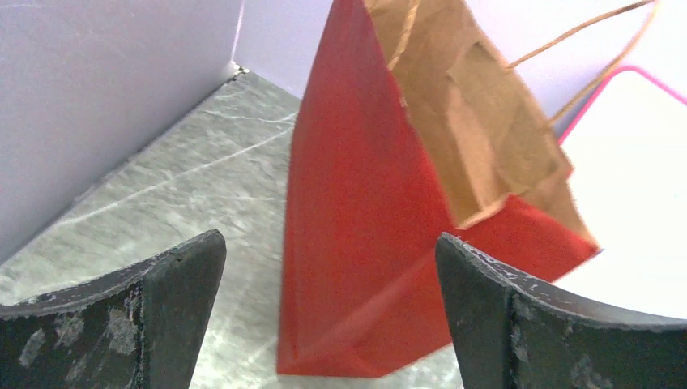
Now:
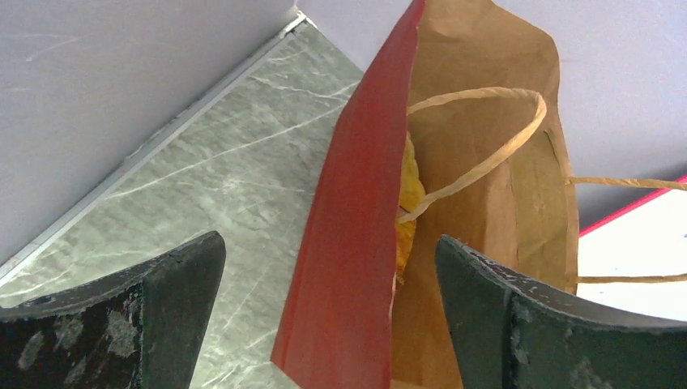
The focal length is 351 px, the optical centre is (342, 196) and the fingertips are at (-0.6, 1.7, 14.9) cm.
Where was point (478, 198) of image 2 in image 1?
[439, 130]
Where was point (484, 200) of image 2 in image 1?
[446, 124]
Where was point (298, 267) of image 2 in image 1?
[286, 269]
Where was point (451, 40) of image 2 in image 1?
[379, 12]
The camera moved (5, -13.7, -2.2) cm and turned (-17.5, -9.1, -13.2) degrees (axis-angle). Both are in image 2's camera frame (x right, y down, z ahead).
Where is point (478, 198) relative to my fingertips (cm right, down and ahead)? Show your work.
Same point in image 1: (439, 130)
Lens distortion: small
Without the rotation = (439, 130) rotated by (17.5, 9.1, 13.2) degrees = (545, 37)
Shift in y = 37 - 198 = -161 px
Pixels from centre = 37 - 196 = -159 px
Depth = (focal length * move down - pixels from centre * move ahead) / shift = (351 * (-13.7) - (-159) * (-2.2)) / (-161) = (-4808.7 - 349.8) / (-161) = -5158.5 / (-161) = 32.0 cm
Right of the camera = (x - centre x) * depth / focal length = (478 - 342) * 32.0 / 351 = 12.4 cm
Down from the camera = (y - centre y) * depth / focal length = (198 - 196) * 32.0 / 351 = 0.2 cm
Offset = (right, down, depth) - fingertips = (12.4, 0.2, 32.0) - (-0.6, 1.7, 14.9) = (13.0, -1.5, 17.1) cm
Would the fingertips close on that exact spot? no
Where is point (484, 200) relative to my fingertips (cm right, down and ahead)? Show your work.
Same point in image 1: (446, 124)
Lens distortion: small
Without the rotation = (446, 124) rotated by (17.5, 9.1, 13.2) degrees = (557, 31)
Shift in y = 31 - 200 = -169 px
Pixels from centre = 31 - 196 = -165 px
Depth = (focal length * move down - pixels from centre * move ahead) / shift = (351 * (-13.7) - (-165) * (-2.2)) / (-169) = (-4808.7 - 363) / (-169) = -5171.7 / (-169) = 30.6 cm
Right of the camera = (x - centre x) * depth / focal length = (484 - 342) * 30.6 / 351 = 12.4 cm
Down from the camera = (y - centre y) * depth / focal length = (200 - 196) * 30.6 / 351 = 0.3 cm
Offset = (right, down, depth) - fingertips = (12.4, 0.3, 30.6) - (-0.6, 1.7, 14.9) = (13.0, -1.4, 15.7) cm
Would the fingertips close on that exact spot? no
